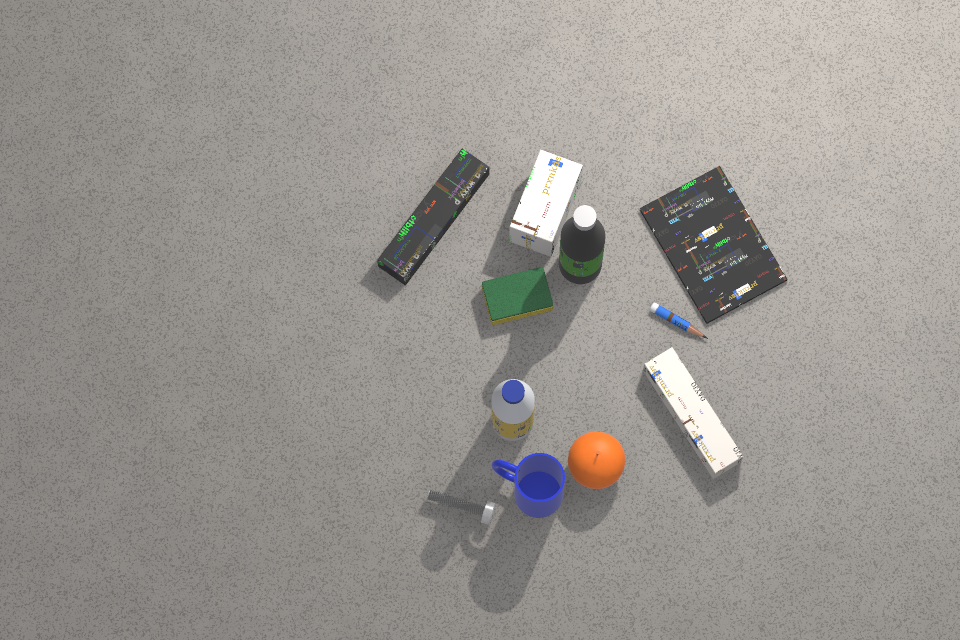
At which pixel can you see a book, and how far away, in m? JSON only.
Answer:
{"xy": [713, 244], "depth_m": 4.125}

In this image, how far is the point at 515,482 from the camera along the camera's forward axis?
3938 mm

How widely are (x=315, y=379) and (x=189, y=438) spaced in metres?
0.190

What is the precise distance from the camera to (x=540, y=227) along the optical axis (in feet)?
13.336

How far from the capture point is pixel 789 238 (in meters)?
4.137

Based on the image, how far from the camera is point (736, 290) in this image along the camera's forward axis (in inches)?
161.75

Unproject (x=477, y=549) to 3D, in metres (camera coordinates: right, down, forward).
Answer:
(-0.003, 0.310, 4.031)

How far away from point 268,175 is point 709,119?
2.039ft

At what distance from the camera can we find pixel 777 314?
4.110 meters

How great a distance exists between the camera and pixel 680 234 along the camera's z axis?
162.56 inches

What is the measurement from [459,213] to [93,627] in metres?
0.757

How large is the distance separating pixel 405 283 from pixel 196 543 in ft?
1.499

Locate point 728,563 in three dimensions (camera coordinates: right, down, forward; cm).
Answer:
(33.5, 32.8, 402.4)

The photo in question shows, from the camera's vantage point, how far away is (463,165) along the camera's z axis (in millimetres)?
4127

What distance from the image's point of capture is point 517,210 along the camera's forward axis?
407.1 cm

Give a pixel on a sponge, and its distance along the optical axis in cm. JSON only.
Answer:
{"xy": [517, 296], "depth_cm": 408.8}
